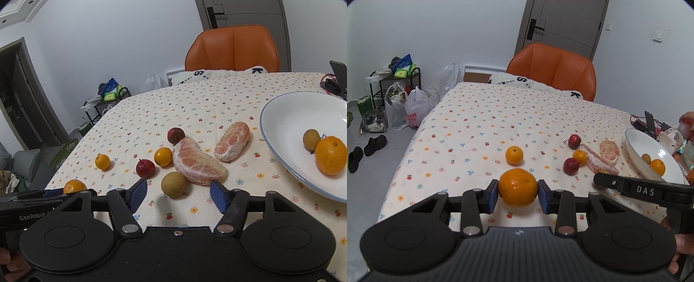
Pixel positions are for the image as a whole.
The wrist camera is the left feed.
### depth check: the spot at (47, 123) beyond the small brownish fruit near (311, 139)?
Yes

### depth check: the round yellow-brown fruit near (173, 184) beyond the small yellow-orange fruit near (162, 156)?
No

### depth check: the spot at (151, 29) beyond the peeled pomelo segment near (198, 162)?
Yes

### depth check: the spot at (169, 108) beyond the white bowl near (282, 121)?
Yes

